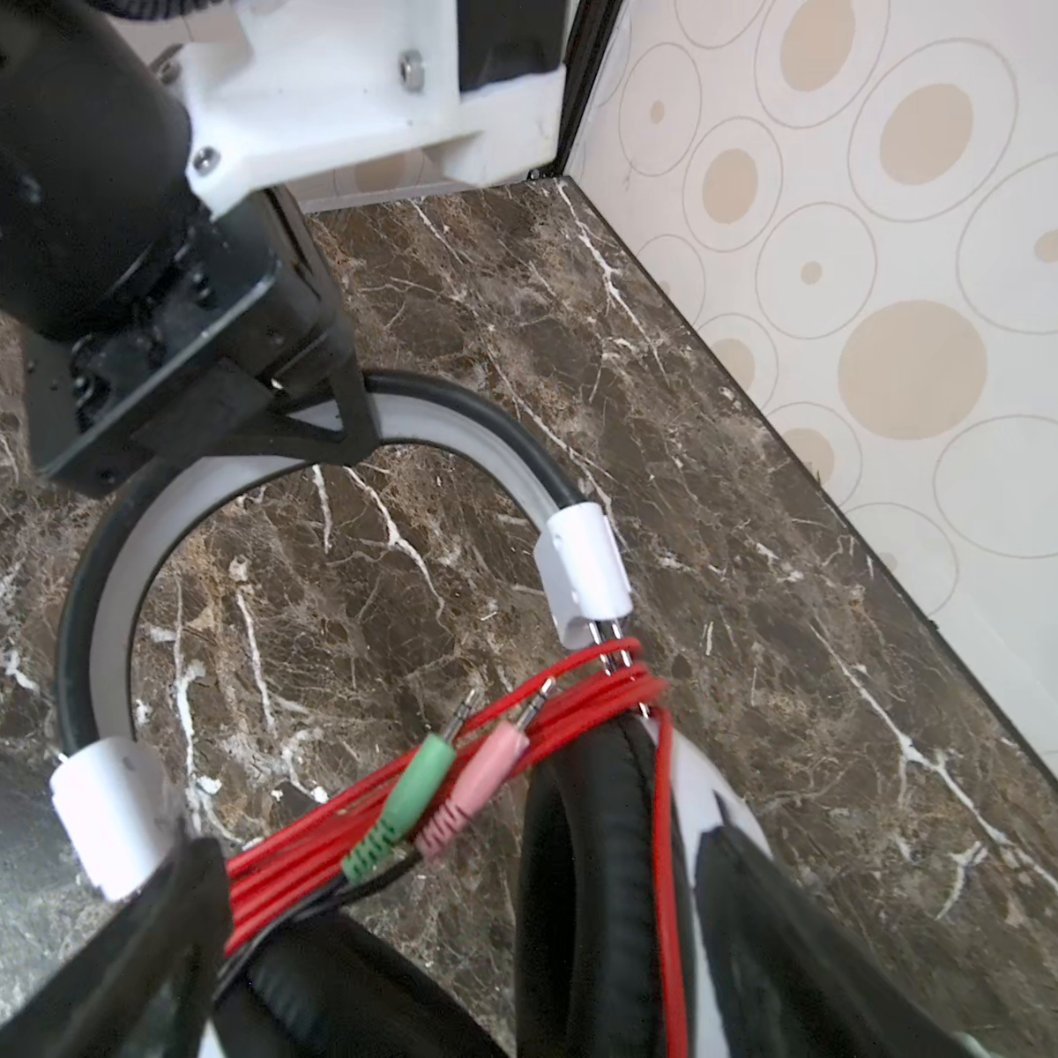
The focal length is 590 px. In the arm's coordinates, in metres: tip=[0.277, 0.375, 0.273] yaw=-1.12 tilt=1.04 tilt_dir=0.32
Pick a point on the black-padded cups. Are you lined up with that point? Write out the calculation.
Black-padded cups: pixel (592, 870)
Going straight down, the gripper lands at: (352, 898)
Error right in the picture ≈ 0.040 m
Error up in the picture ≈ 0.001 m
Picture right, in the arm's axes = (cos(yaw), sin(yaw)) = (cos(-1.12), sin(-1.12)) = (0.436, -0.900)
Picture up, in the arm's axes = (-sin(yaw), cos(yaw)) = (0.900, 0.436)
Move = error right · picture right + error up · picture up = 0.040 · (0.436, -0.900) + 0.001 · (0.900, 0.436) = (0.018, -0.036) m
Goal = tip + move = (0.277, 0.375) + (0.018, -0.036) = (0.295, 0.339) m
Distance to move = √(0.018² + (-0.036)²) = 0.040 m
Lined up (within 0.02 m)? 0.040 ≥ 0.02, so no
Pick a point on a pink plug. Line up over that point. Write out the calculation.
Pink plug: pixel (478, 778)
Going straight down, the gripper lands at: (352, 898)
Error right in the picture ≈ 0.015 m
Error up in the picture ≈ 0.019 m
Picture right, in the arm's axes = (cos(yaw), sin(yaw)) = (cos(-1.12), sin(-1.12)) = (0.436, -0.900)
Picture up, in the arm's axes = (-sin(yaw), cos(yaw)) = (0.900, 0.436)
Move = error right · picture right + error up · picture up = 0.015 · (0.436, -0.900) + 0.019 · (0.900, 0.436) = (0.024, -0.005) m
Goal = tip + move = (0.277, 0.375) + (0.024, -0.005) = (0.301, 0.370) m
Distance to move = √(0.024² + (-0.005)²) = 0.025 m
Lined up to begin with (within 0.02 m)? 0.025 ≥ 0.02, so no
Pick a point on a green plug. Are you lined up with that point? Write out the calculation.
Green plug: pixel (407, 804)
Going straight down, the gripper lands at: (352, 898)
Error right in the picture ≈ -0.002 m
Error up in the picture ≈ 0.013 m
Picture right, in the arm's axes = (cos(yaw), sin(yaw)) = (cos(-1.12), sin(-1.12)) = (0.436, -0.900)
Picture up, in the arm's axes = (-sin(yaw), cos(yaw)) = (0.900, 0.436)
Move = error right · picture right + error up · picture up = -0.002 · (0.436, -0.900) + 0.013 · (0.900, 0.436) = (0.011, 0.007) m
Goal = tip + move = (0.277, 0.375) + (0.011, 0.007) = (0.288, 0.382) m
Distance to move = √(0.011² + 0.007²) = 0.013 m
Lined up (within 0.02 m)? 0.013 < 0.02, so yes
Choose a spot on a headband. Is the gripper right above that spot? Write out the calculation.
Headband: pixel (482, 429)
Going straight down, the gripper lands at: (352, 898)
Error right in the picture ≈ 0.019 m
Error up in the picture ≈ 0.124 m
Picture right, in the arm's axes = (cos(yaw), sin(yaw)) = (cos(-1.12), sin(-1.12)) = (0.436, -0.900)
Picture up, in the arm's axes = (-sin(yaw), cos(yaw)) = (0.900, 0.436)
Move = error right · picture right + error up · picture up = 0.019 · (0.436, -0.900) + 0.124 · (0.900, 0.436) = (0.120, 0.037) m
Goal = tip + move = (0.277, 0.375) + (0.120, 0.037) = (0.397, 0.412) m
Distance to move = √(0.120² + 0.037²) = 0.126 m
Lined up (within 0.02 m)? 0.126 ≥ 0.02, so no
